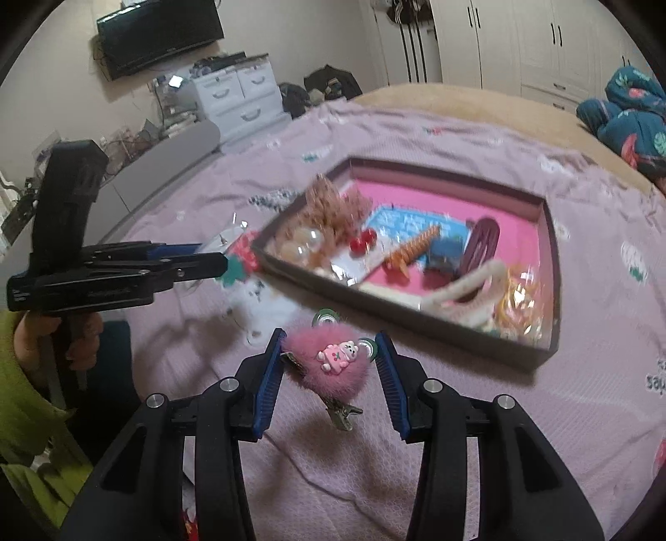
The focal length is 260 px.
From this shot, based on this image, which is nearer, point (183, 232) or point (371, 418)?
point (371, 418)

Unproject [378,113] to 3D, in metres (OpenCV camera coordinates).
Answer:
(0.137, -0.458, 0.620)

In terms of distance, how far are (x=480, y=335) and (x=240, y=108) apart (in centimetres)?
154.1

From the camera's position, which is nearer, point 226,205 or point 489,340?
point 489,340

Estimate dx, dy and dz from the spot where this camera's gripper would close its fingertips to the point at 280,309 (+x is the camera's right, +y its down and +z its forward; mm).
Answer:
(-50, -1, 115)

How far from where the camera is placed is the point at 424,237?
0.253 m

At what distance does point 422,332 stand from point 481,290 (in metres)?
0.058

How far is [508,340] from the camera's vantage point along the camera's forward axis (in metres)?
0.142

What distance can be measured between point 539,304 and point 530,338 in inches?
1.54

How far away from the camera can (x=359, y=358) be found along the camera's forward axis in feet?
0.310

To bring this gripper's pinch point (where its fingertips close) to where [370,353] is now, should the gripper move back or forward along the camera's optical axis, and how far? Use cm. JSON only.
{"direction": "back", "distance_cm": 3.1}

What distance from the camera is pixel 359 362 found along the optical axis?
0.093 metres

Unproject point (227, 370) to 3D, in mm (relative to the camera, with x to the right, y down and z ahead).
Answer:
(-93, 87, 204)

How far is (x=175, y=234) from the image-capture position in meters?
0.394

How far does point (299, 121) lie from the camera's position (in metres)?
0.683

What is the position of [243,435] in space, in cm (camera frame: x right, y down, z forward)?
(-2.6, 4.7, 6.1)

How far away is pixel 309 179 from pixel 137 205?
973 mm

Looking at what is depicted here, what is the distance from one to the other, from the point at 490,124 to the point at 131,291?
0.724m

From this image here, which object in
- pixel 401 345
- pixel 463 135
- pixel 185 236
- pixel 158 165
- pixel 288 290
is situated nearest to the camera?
pixel 401 345

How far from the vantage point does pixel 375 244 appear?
26.5 cm

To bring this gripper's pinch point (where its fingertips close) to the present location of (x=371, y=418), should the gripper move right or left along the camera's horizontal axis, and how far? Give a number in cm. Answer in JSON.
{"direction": "right", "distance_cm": 2.8}

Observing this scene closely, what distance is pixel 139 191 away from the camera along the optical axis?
868 millimetres

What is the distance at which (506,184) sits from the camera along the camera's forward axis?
26.4 cm

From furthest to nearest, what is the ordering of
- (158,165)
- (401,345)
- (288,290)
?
(158,165) > (288,290) > (401,345)

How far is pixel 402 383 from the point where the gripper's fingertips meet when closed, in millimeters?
56

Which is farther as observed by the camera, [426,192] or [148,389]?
[426,192]

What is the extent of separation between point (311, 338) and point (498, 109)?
3.588 feet
